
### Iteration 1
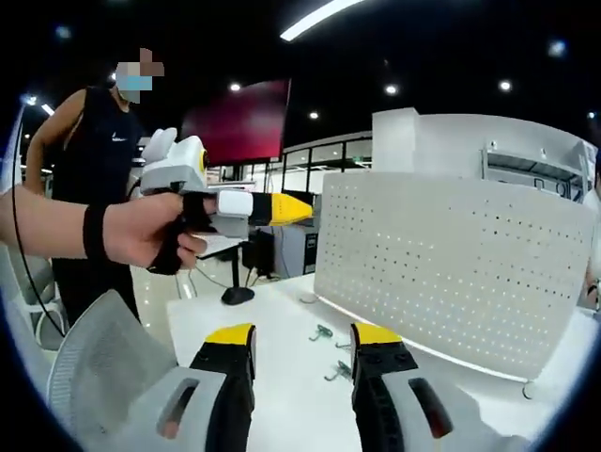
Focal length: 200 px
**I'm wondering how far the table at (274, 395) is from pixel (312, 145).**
That's roughly 495.5 cm.

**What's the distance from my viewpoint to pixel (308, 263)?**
Around 248.2 cm.

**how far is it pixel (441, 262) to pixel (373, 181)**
I get 23.5 cm.

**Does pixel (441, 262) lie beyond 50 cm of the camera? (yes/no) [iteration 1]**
No

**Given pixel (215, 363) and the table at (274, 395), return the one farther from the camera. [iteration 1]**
That's the table at (274, 395).


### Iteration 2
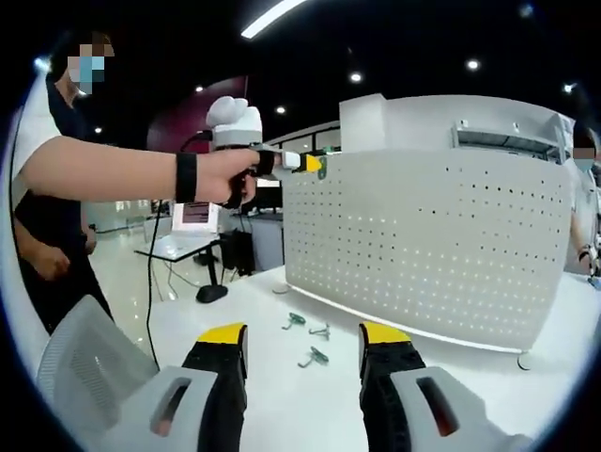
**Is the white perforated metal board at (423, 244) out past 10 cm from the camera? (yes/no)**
Yes

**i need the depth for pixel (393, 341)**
7.9 cm or so.


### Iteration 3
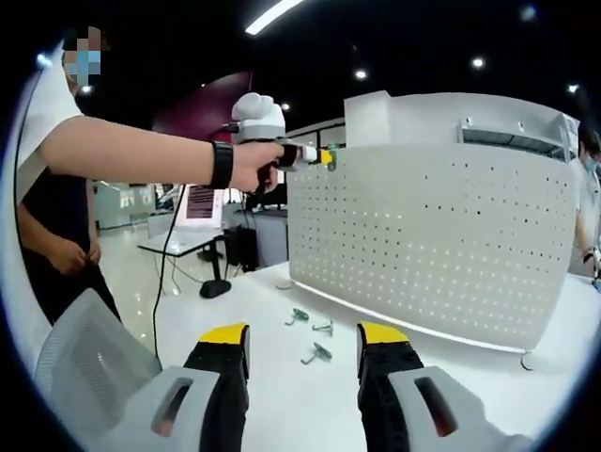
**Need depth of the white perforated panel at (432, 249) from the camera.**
30.8 cm.


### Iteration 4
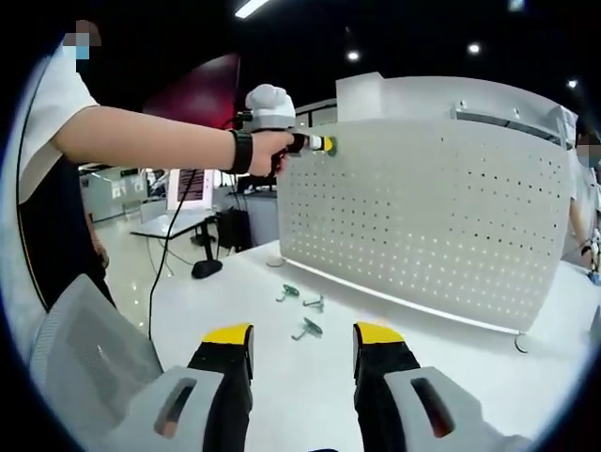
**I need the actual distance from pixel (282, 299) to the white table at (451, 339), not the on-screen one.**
Somewhere around 35.6 cm.

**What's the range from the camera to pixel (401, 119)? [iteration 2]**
Its depth is about 224.6 cm.


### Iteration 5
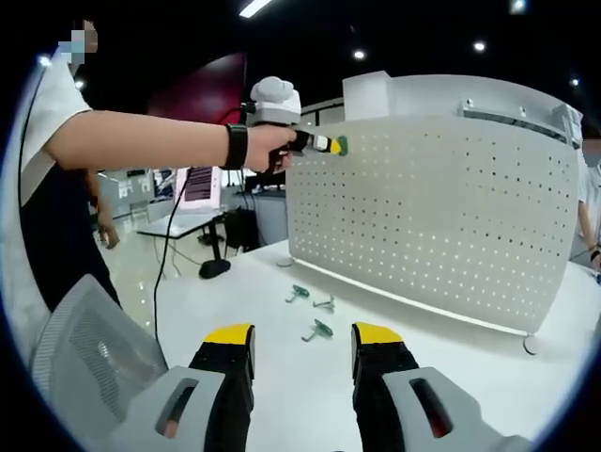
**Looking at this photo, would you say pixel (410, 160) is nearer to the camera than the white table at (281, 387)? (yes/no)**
No

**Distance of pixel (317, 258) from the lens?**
Looks like 53.0 cm.

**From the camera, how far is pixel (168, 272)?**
About 200.1 cm from the camera.

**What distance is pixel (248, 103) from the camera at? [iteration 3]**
22.1 cm from the camera.

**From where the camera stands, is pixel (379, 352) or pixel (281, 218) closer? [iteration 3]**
Pretty sure it's pixel (379, 352).


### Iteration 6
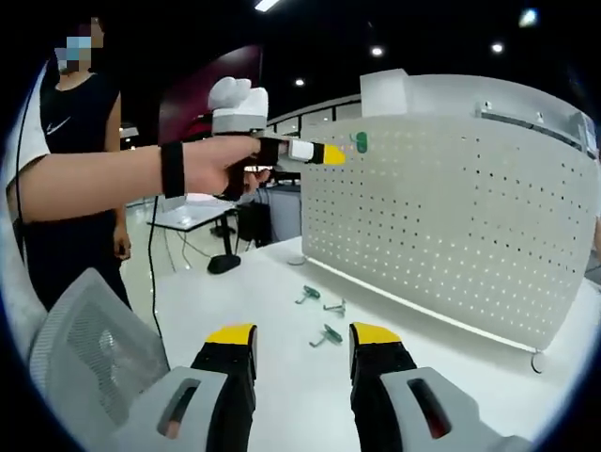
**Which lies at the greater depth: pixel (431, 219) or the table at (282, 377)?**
pixel (431, 219)

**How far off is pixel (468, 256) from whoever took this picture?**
25.0 cm.

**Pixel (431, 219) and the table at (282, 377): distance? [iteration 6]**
It's about 34.5 cm.

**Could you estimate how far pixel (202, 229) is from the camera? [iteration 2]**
I'd estimate 77.7 cm.

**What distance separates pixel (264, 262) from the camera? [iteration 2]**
Estimated at 257.6 cm.

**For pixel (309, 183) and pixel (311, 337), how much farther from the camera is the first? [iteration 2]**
Approximately 12.0 cm.

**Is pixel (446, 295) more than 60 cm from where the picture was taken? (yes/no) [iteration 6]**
No

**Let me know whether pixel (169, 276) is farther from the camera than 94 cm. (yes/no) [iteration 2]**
Yes

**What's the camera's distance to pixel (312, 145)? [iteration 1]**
Close to 455.4 cm.

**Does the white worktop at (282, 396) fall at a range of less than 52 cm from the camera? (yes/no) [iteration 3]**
Yes

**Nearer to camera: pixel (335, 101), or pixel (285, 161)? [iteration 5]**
Going with pixel (285, 161).

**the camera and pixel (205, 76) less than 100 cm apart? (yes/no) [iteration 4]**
No

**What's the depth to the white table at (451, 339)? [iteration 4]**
It's 24.5 cm away.

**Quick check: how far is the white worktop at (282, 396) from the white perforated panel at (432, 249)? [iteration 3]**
It comes to 34.9 cm.

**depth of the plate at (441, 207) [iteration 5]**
It's about 28.3 cm away.

